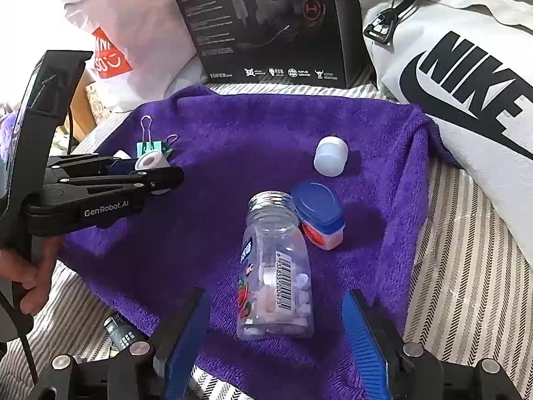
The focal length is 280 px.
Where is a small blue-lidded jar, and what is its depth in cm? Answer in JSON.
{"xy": [317, 203], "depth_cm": 14.6}
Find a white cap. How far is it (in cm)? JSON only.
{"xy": [332, 152], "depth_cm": 18.8}
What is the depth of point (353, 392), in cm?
8.8
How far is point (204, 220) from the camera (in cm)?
20.5
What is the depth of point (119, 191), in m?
0.155
